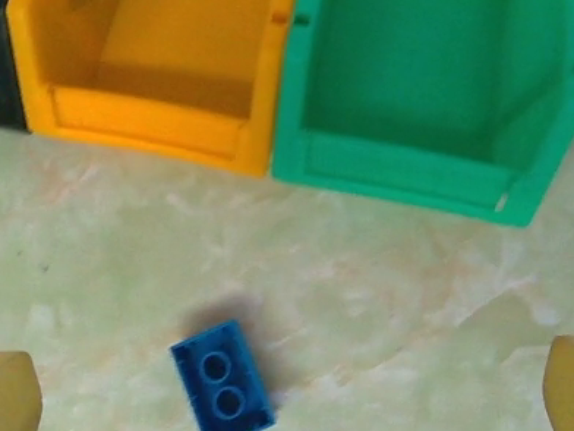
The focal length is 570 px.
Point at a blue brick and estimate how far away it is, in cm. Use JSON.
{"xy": [214, 362], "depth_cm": 25.7}
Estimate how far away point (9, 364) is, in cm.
8.6
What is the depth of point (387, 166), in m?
0.26
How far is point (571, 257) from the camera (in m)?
0.28
